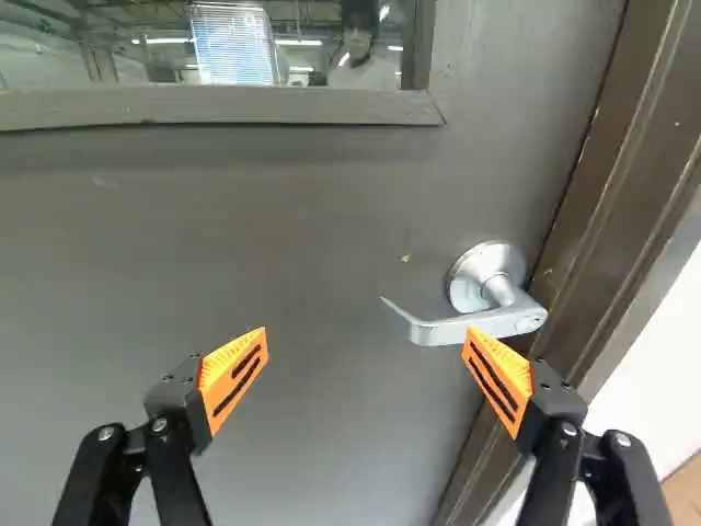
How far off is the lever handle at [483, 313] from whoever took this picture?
About 8.5 inches.

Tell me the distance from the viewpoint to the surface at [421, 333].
About 8.3 inches.

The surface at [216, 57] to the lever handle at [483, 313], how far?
About 10.3 inches.

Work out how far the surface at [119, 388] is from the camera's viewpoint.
About 10.0 inches.

